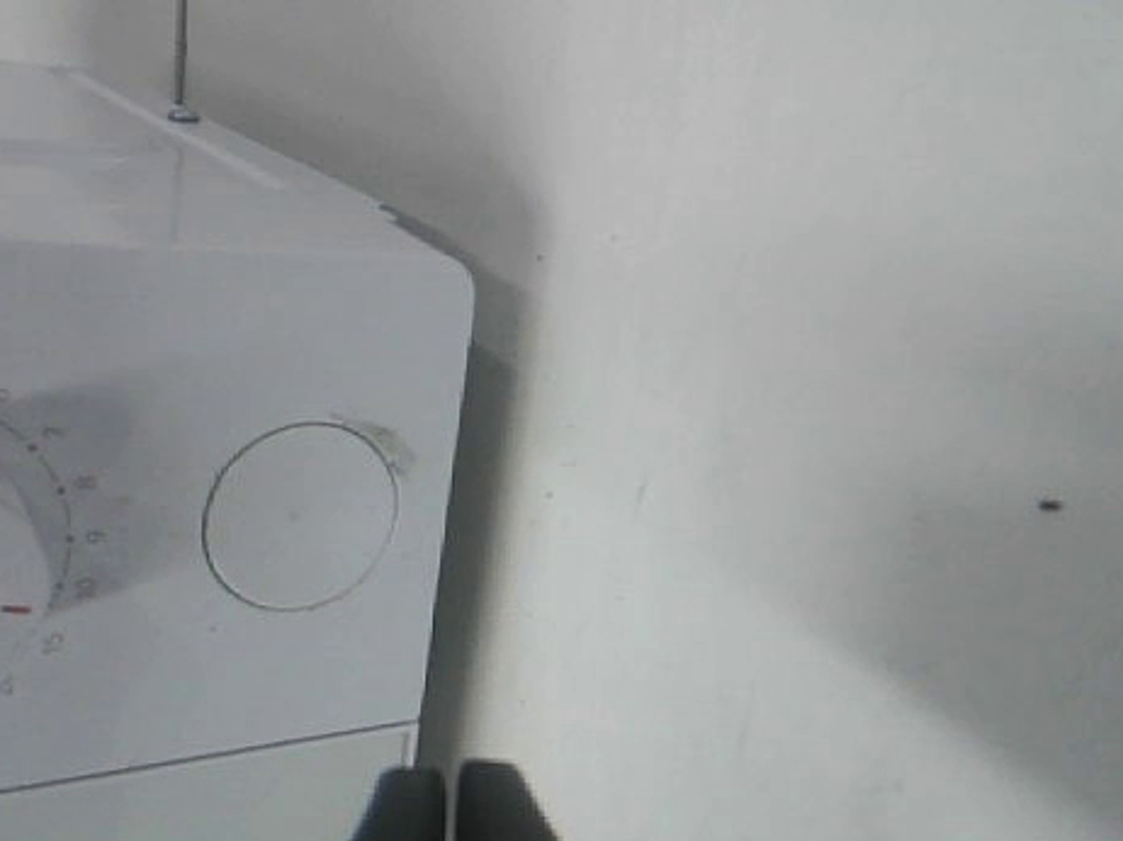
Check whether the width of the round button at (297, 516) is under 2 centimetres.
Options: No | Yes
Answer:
No
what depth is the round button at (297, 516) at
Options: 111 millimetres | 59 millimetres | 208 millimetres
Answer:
208 millimetres
